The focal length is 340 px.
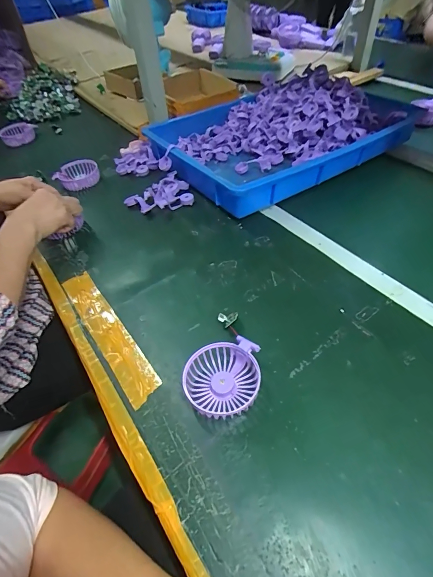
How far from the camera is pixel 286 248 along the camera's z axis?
22.42 inches

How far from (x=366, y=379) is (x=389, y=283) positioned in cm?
16.8

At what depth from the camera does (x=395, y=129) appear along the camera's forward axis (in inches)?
27.56

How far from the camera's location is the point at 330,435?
368 mm

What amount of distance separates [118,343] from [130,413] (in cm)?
10.6

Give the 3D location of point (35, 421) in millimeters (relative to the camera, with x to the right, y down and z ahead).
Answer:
(-359, 265, 667)

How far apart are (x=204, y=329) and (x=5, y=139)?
828mm

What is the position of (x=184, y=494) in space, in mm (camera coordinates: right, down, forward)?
(-32, 212, 345)

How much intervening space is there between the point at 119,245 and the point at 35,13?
190.2 centimetres

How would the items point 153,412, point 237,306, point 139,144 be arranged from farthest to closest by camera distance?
1. point 139,144
2. point 237,306
3. point 153,412

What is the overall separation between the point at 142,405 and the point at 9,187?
1.654ft

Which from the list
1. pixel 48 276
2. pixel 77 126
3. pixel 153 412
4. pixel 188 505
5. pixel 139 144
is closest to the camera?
pixel 188 505

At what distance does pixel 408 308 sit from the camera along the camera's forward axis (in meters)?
0.467

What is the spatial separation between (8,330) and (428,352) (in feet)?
1.843

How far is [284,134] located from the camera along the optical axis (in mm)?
725

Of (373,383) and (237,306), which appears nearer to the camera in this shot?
(373,383)

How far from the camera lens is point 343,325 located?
0.459 meters

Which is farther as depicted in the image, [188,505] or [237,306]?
[237,306]

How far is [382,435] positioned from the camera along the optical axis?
0.363 meters

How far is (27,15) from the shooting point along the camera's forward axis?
1878 mm

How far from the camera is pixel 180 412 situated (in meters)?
0.402

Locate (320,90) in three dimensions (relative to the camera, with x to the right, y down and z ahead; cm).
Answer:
(21.9, -41.7, 70.8)

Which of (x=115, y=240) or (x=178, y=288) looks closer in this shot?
(x=178, y=288)
